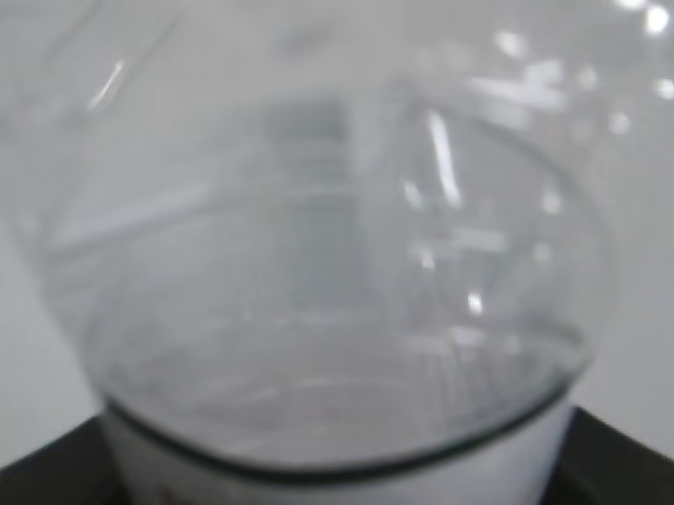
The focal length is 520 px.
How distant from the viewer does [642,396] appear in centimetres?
31.1

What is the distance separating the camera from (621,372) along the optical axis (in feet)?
1.028

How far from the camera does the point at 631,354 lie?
313 mm
